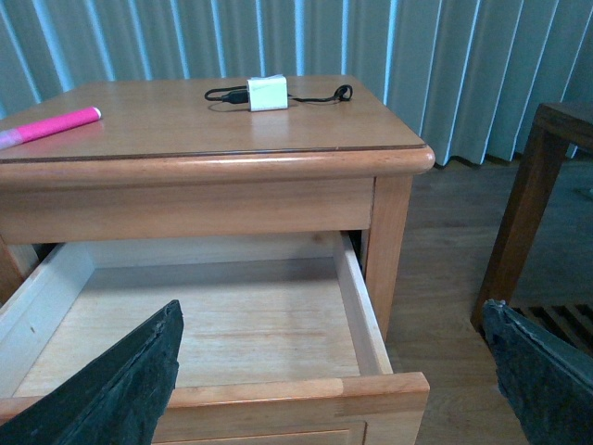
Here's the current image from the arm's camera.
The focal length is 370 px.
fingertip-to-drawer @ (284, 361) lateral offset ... Left by 2.1 centimeters
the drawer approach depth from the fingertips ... 18.3 centimeters
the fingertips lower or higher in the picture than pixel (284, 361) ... Higher
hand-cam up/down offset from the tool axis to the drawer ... Down by 23.9 centimeters
